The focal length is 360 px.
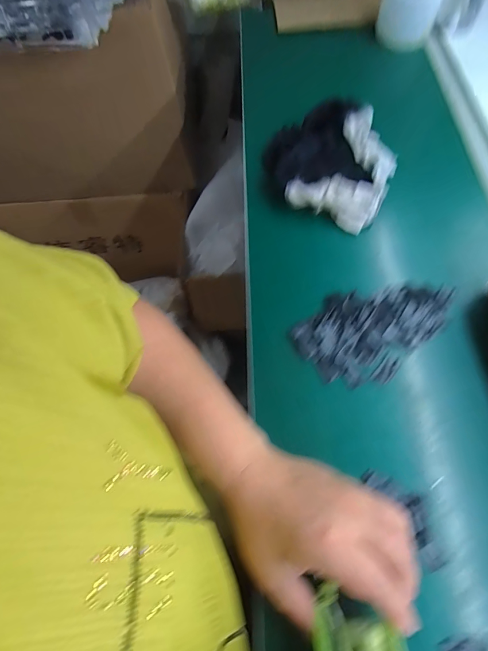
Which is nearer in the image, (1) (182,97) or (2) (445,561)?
(2) (445,561)

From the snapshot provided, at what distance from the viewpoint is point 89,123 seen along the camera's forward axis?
2.338 feet

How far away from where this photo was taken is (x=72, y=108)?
0.671 metres

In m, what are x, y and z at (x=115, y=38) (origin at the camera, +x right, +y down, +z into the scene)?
(-0.206, -0.460, 0.578)

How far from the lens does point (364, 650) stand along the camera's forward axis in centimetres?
25.2

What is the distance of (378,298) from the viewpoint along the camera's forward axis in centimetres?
37.9

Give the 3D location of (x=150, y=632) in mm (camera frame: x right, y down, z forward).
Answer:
(-46, 150, 177)

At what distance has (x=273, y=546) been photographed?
24.0cm

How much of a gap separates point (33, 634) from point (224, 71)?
1.059m

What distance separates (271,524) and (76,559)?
0.128 m

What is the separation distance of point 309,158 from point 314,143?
0.075 ft

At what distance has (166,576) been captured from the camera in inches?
7.54

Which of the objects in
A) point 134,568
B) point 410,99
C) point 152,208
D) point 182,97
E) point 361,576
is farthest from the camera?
point 152,208

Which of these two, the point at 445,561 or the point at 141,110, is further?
the point at 141,110

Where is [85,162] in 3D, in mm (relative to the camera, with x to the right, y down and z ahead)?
(-359, -369, 820)

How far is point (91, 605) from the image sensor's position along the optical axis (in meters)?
0.162

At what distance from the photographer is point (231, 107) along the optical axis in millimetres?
957

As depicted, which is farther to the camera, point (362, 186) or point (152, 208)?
point (152, 208)

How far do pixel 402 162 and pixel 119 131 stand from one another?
1.939 feet

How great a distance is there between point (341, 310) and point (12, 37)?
0.616 meters

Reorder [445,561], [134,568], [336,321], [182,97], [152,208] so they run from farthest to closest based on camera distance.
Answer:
[152,208] > [182,97] > [336,321] > [445,561] > [134,568]

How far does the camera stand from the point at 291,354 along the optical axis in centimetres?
36.8

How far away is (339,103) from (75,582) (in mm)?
531
